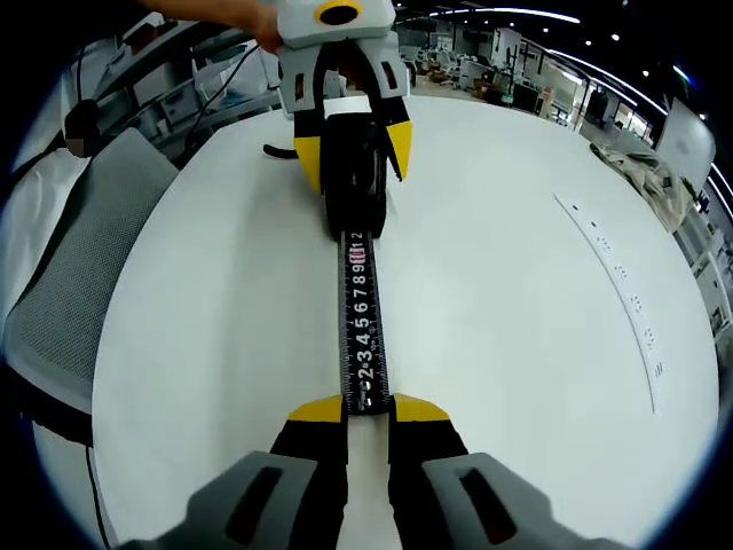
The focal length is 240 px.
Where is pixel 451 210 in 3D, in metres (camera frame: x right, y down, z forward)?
(0.075, -0.068, 0.209)

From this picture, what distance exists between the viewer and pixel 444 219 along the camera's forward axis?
20.2 centimetres

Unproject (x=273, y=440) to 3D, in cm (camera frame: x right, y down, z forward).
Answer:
(-5.6, 9.1, 11.0)

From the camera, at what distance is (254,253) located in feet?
0.61

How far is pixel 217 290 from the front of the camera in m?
0.17

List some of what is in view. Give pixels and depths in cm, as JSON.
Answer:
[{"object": "case", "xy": [349, 172], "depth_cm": 14.5}, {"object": "blade", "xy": [362, 327], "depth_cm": 13.5}]

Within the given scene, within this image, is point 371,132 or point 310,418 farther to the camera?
point 371,132

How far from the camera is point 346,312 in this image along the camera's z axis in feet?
0.46

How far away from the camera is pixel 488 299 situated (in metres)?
0.16

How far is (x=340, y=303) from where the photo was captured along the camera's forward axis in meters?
0.14

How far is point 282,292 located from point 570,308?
0.753 feet

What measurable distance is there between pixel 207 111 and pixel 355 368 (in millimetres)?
1261

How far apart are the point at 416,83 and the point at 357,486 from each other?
5277 millimetres

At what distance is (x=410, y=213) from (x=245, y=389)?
0.19 metres

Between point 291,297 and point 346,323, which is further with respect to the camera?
point 291,297

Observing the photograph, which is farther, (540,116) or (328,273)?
(540,116)

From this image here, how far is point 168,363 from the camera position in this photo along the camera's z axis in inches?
5.16

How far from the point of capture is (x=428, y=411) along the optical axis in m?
0.09
